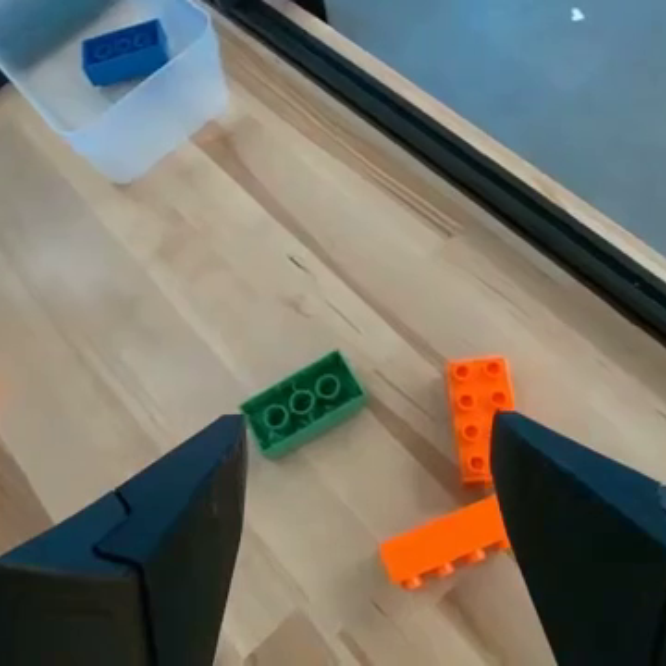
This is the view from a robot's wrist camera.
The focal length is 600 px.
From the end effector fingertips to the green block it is twenty-three centimetres.
